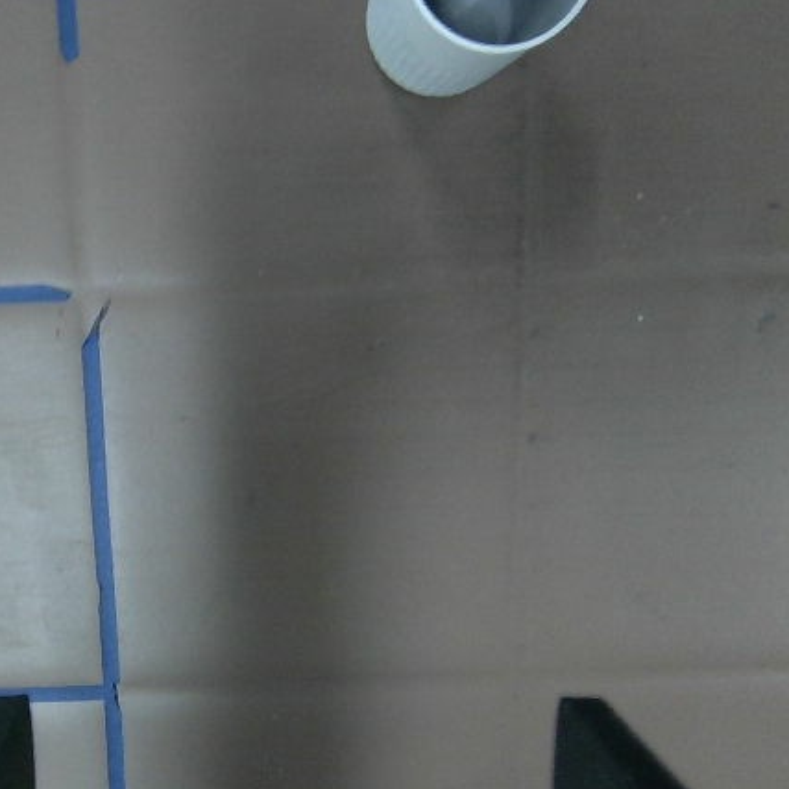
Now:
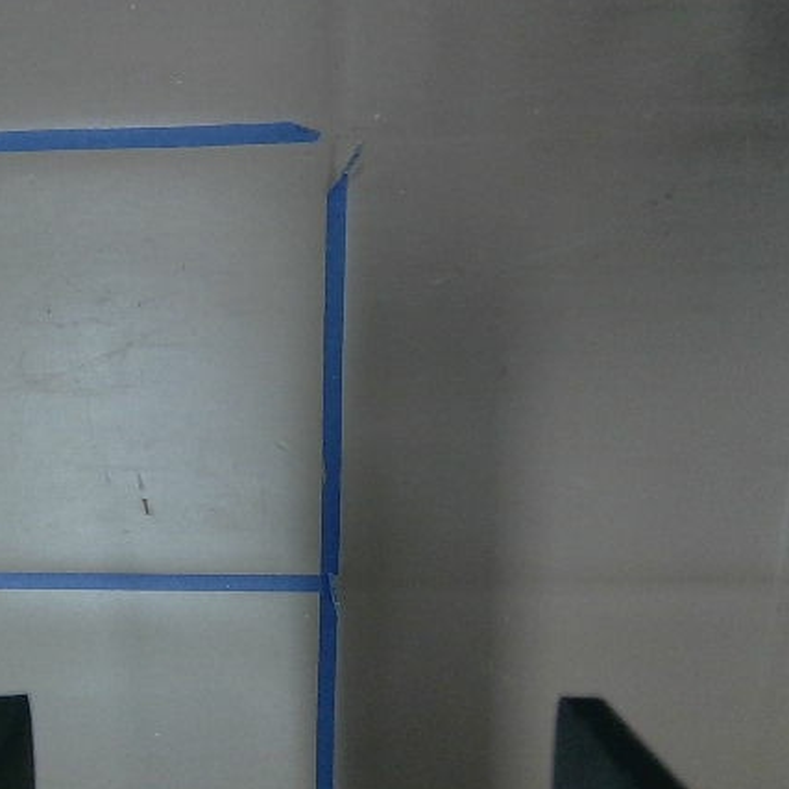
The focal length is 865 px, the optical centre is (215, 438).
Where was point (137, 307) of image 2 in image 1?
out of view
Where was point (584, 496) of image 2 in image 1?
[333, 603]
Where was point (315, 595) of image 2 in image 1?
[99, 704]
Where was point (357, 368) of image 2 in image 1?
[121, 498]
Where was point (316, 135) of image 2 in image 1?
[67, 295]
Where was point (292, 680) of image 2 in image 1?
[84, 782]
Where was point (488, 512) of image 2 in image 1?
[249, 622]
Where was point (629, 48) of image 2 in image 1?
[336, 217]
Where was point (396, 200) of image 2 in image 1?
[144, 349]
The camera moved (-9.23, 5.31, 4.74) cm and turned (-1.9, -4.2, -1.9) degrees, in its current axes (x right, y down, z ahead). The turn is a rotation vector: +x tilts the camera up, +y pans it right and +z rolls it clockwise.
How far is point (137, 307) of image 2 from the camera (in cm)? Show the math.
Same point in image 1: out of view, so can't triangulate
Depth by eye ≈ 45.0 cm
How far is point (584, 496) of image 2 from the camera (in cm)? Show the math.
Same point in image 1: (333, 603)
Lens distortion: small
Without the rotation = (333, 603) rotated by (1.9, 4.2, 1.9) degrees = (392, 580)
Parallax in x = 392 - 584 = -192 px
Pixels from centre = 392 - 215 = 177 px
Depth = (focal length · move right - pixels from centre · move ahead) / parallax = (865 · (-9.23) - 177 · 4.74) / (-192) = (-7983.95 - 838.98) / (-192) = -8822.93 / (-192) = 46.0 cm
